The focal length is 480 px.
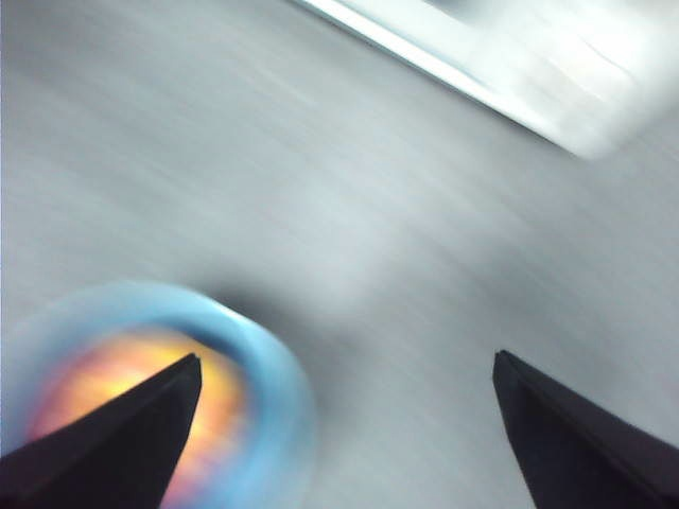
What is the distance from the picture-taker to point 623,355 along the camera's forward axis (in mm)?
286

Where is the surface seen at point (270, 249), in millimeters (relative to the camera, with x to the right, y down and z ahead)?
(-45, -2, 276)

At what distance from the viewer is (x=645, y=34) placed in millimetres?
207

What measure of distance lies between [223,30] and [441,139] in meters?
0.159

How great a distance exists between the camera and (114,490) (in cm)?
8.5

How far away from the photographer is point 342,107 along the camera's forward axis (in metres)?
0.307

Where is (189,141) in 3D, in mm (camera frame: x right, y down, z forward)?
(-95, -67, 288)

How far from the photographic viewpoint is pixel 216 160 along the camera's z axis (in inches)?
11.30

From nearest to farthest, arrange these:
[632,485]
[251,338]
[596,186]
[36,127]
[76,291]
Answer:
[632,485] → [251,338] → [76,291] → [36,127] → [596,186]

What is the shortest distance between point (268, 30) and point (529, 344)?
0.847ft

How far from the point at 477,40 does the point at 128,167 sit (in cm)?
20.9

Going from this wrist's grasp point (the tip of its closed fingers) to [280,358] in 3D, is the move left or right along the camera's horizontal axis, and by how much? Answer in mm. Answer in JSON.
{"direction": "left", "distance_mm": 38}

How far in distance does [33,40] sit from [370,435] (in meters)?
0.312

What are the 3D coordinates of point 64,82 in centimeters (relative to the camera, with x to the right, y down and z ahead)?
(-17.1, -10.3, 28.9)

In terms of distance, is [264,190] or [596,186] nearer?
[264,190]

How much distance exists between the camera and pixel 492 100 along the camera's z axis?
0.943 ft

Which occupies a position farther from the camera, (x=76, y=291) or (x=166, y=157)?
(x=166, y=157)

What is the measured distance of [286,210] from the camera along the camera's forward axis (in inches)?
11.18

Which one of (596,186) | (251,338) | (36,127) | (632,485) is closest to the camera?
(632,485)

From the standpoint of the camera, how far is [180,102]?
0.294 metres

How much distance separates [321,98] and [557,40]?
0.140 m

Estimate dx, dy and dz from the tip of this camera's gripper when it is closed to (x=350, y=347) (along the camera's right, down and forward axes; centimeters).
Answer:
(0.0, 2.3, 14.5)

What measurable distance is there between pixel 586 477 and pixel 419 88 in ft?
0.910

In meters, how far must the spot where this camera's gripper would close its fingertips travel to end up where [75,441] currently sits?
0.063

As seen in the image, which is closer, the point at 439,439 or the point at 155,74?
the point at 439,439

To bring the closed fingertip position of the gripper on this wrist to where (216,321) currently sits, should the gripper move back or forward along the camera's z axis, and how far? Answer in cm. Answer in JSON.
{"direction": "forward", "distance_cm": 9.7}

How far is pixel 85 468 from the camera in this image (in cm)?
7.7
